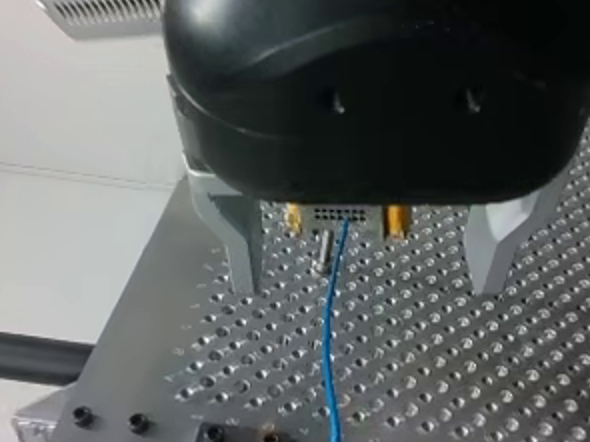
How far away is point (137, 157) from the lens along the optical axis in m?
1.651

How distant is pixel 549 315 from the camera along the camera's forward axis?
16.90 inches

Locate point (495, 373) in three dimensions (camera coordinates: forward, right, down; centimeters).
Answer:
(38.2, 12.8, 9.7)

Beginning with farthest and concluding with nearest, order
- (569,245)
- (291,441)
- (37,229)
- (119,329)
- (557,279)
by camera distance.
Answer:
(37,229), (569,245), (557,279), (119,329), (291,441)

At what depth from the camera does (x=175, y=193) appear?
510mm

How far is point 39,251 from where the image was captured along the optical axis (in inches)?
58.14

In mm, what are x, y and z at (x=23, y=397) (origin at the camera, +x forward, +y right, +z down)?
(1170, -515, 335)

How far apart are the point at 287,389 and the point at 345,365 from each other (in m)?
0.041

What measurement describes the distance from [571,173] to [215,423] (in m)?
0.442

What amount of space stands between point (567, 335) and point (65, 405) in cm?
32.5

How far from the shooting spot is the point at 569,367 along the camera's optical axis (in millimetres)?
391

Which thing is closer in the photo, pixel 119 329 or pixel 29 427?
pixel 29 427

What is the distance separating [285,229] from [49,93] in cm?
127.3

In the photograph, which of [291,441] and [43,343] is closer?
[291,441]

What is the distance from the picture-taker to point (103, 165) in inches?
65.89

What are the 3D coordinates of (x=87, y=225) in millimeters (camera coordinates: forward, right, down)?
(1570, -527, 11)

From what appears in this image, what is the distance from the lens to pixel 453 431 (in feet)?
1.129

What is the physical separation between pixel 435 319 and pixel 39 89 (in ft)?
4.607

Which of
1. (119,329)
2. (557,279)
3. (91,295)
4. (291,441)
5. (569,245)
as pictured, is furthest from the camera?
(91,295)

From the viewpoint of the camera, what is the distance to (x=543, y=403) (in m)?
0.368

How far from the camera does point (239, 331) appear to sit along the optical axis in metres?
0.392

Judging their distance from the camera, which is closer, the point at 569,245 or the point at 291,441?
the point at 291,441

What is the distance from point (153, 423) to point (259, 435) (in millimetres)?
59
